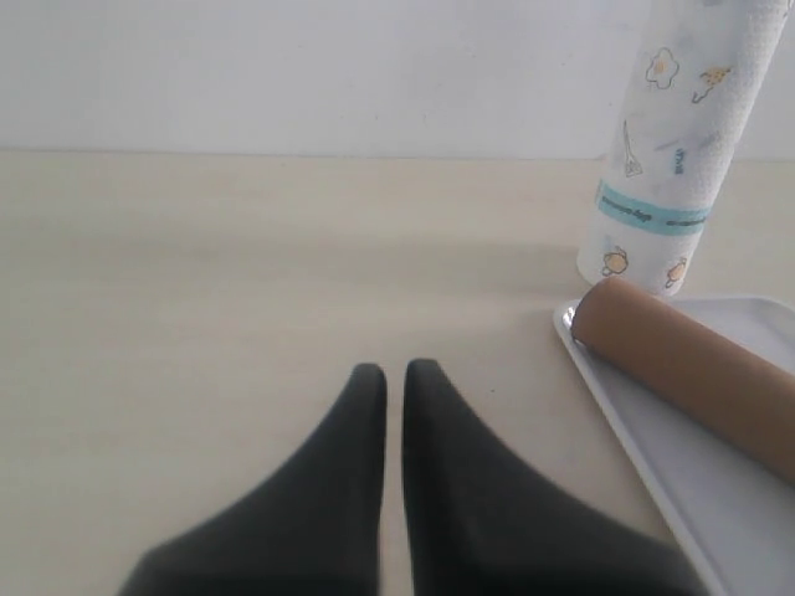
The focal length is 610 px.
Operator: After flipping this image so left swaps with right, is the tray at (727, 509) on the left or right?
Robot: left
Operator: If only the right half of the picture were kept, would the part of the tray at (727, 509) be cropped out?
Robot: no
